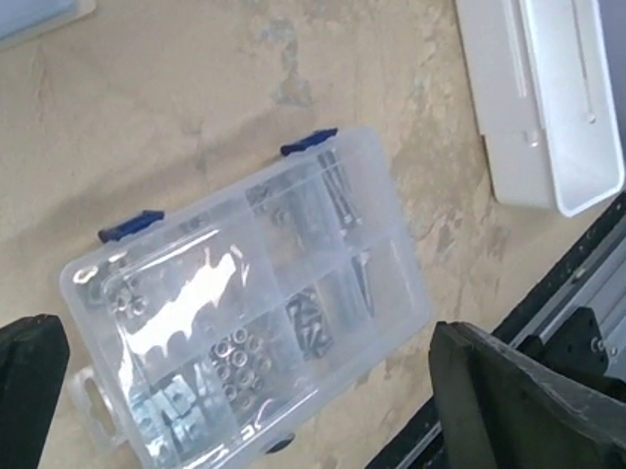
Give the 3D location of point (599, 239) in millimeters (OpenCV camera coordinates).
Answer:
(274, 4, 638)

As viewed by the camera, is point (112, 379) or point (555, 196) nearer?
point (112, 379)

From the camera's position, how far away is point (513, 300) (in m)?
0.551

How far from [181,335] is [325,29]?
0.721 feet

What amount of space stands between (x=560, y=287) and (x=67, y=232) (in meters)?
0.441

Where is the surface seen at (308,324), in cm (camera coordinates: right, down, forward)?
(-0.3, 5.2, 37.6)

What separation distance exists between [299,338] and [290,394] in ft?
0.102

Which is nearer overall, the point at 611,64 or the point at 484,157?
the point at 484,157

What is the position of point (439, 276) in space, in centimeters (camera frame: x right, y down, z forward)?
(9.4, 3.1, 49.4)

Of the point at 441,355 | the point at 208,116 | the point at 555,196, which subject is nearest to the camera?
the point at 441,355

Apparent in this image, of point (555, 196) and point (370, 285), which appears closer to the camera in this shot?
point (370, 285)

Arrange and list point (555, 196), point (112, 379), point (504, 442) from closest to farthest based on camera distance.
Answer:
point (504, 442)
point (112, 379)
point (555, 196)

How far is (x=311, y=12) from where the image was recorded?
413mm

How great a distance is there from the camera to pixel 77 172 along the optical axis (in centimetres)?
32.1

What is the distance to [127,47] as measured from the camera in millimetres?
337

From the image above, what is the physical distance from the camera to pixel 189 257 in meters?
0.321

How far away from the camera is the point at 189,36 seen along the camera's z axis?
0.359 metres

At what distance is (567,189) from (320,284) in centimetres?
25.0

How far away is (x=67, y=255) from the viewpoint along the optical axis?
0.319 m

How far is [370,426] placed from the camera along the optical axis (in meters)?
0.452

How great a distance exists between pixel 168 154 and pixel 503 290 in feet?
1.034

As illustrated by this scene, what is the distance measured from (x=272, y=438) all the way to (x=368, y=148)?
0.172 m

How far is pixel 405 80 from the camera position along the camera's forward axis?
46.7 centimetres
